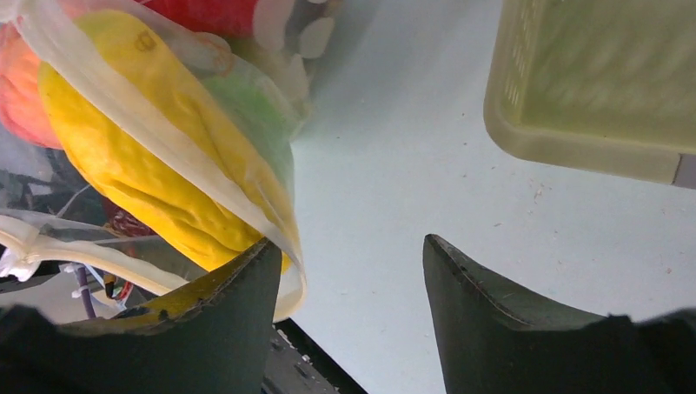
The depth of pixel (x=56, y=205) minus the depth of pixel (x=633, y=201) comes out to 119 millimeters.
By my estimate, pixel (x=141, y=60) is 116 millimeters from the camera.
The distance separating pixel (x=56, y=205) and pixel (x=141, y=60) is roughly 272 millimeters.
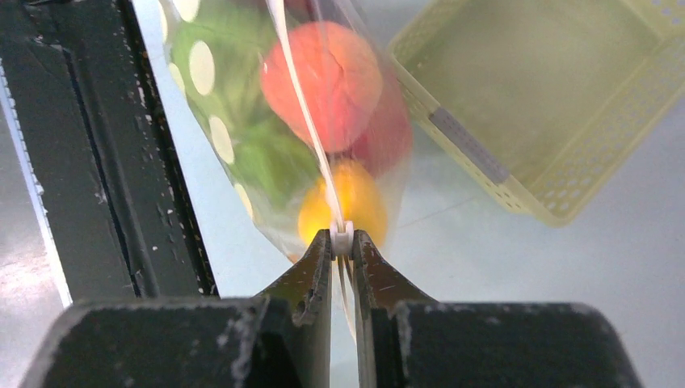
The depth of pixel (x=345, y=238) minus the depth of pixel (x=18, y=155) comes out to -202 millimeters.
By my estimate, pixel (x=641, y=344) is 373 millimeters from the camera.
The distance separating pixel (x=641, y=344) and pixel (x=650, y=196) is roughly 162 millimeters.
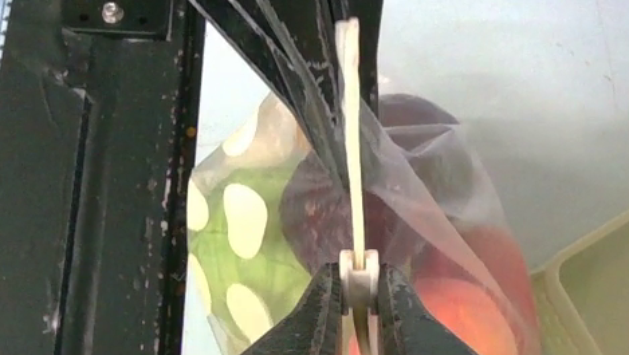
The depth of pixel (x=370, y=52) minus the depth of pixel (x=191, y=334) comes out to -230 millimeters.
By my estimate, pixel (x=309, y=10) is 130 millimeters from the camera.
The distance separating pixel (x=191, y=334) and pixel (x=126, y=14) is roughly 227 millimeters.
